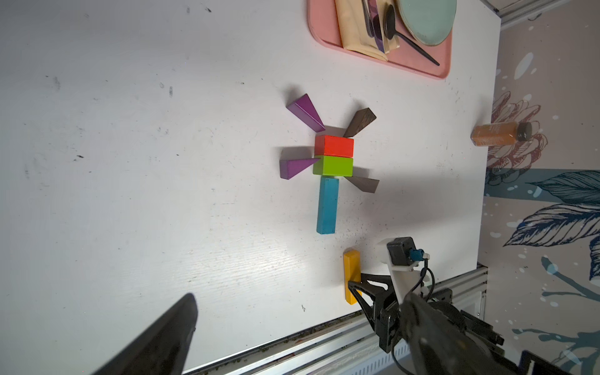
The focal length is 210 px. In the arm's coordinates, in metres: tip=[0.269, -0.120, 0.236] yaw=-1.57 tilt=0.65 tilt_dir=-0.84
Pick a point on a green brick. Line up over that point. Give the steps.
Green brick: pixel (332, 166)
Spot straight below the gripper: (218, 214)
Offset right in the picture ≈ 0.167 m
Offset up in the picture ≈ 0.063 m
Picture right, in the arm's axes = (cos(yaw), sin(yaw)) = (cos(-1.57), sin(-1.57)) = (0.001, -1.000)
Picture up, in the arm's axes = (-sin(yaw), cos(yaw)) = (1.000, 0.001)
Move = offset right * picture right + offset up * picture up = 0.167 * (0.001, -1.000) + 0.063 * (1.000, 0.001) = (0.063, -0.167) m
Goal = tip + move = (0.269, -0.120) + (0.063, -0.167) = (0.332, -0.287) m
Distance to move = sqrt(0.063^2 + (-0.167)^2) = 0.178 m
Lined up to begin with (within 0.02 m)? 0.178 >= 0.02, so no
